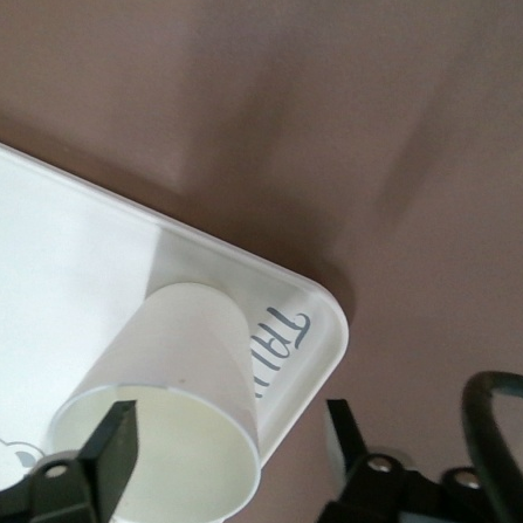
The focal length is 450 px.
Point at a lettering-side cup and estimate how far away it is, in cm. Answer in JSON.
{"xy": [178, 358], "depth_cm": 15.7}
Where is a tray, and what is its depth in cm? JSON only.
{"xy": [19, 265], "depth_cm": 22.1}
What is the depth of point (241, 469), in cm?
16.7
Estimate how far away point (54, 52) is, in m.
0.180
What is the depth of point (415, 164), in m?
0.193
